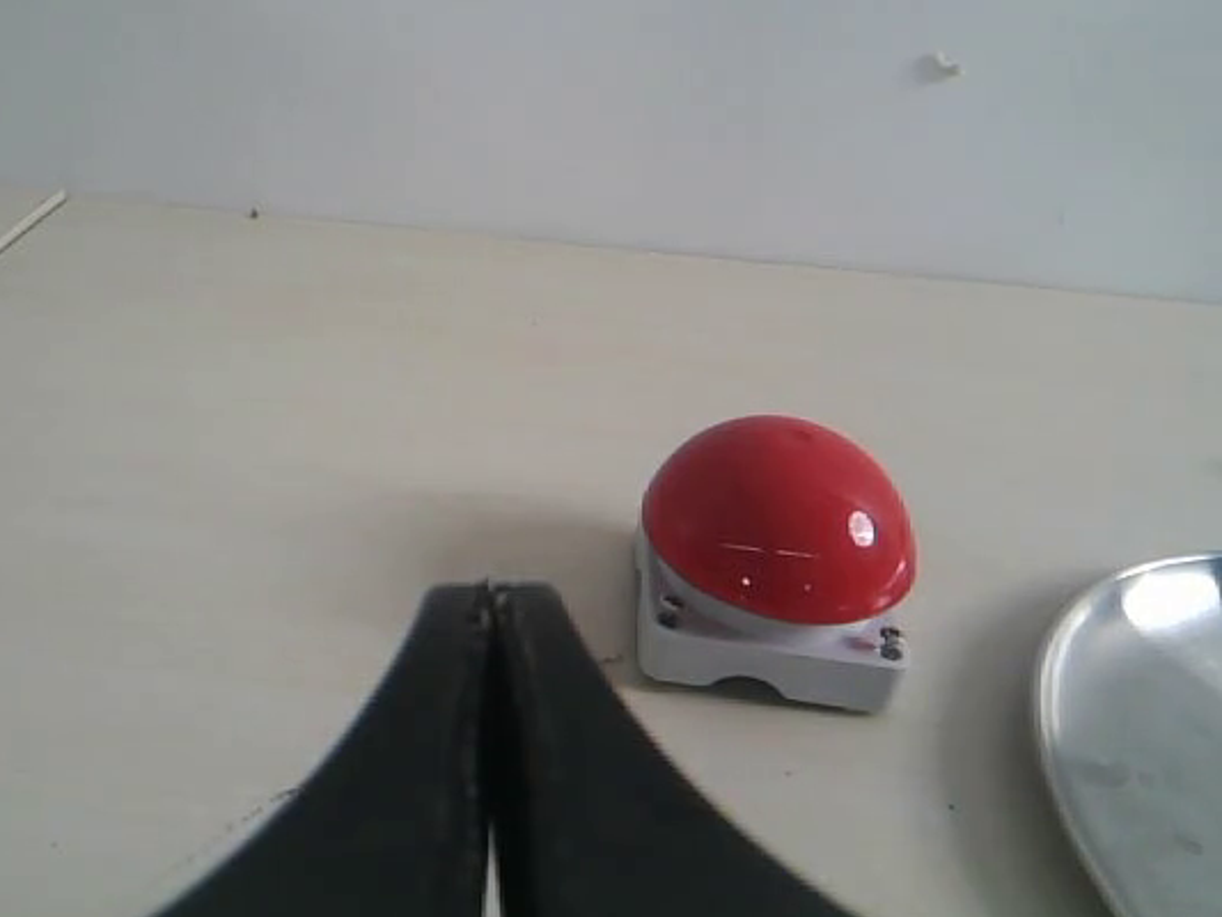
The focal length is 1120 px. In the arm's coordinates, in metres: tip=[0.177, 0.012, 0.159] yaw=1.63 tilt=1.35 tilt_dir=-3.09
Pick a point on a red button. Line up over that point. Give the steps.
Red button: pixel (778, 519)
Where the gripper would land: below the picture
Error right in the picture ≈ 0.100 m
Error up in the picture ≈ 0.191 m
Picture right, in the arm's axes = (cos(yaw), sin(yaw)) = (cos(1.63), sin(1.63)) = (-0.059, 0.998)
Picture up, in the arm's axes = (-sin(yaw), cos(yaw)) = (-0.998, -0.059)
Move = error right × picture right + error up × picture up = 0.100 × (-0.059, 0.998) + 0.191 × (-0.998, -0.059) = (-0.197, 0.089) m
Goal = tip + move = (0.177, 0.012) + (-0.197, 0.089) = (-0.020, 0.101) m
Length of the move = √((-0.197)² + 0.089²) = 0.216 m
Already lined up (within 0.02 m)? 0.216 ≥ 0.02, so no
